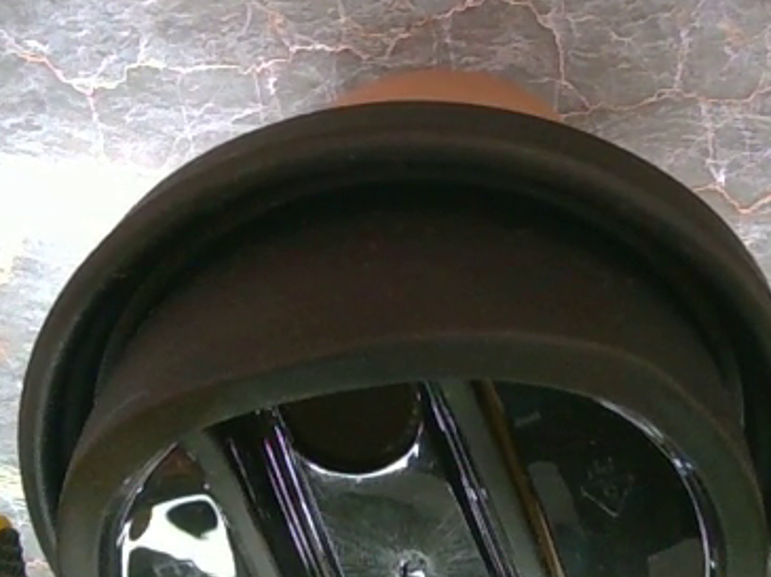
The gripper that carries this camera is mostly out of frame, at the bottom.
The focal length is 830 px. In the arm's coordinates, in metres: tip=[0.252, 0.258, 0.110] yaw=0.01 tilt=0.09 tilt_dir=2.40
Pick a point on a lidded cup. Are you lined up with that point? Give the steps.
Lidded cup: pixel (421, 440)
Going straight down, the gripper lands at: (432, 553)
Error right in the image ≈ -0.001 m
Error up in the image ≈ 0.021 m
Image right, in the arm's axes = (cos(yaw), sin(yaw)) = (cos(0.01), sin(0.01)) = (1.000, 0.010)
Image up, in the arm's axes = (-sin(yaw), cos(yaw)) = (-0.010, 1.000)
Move = error right · image right + error up · image up = -0.001 · (1.000, 0.010) + 0.021 · (-0.010, 1.000) = (-0.001, 0.021) m
Target = tip + move = (0.252, 0.258) + (-0.001, 0.021) = (0.251, 0.279) m
Distance to move = √((-0.001)² + 0.021²) = 0.021 m
Lined up (within 0.02 m)? 0.021 ≥ 0.02, so no
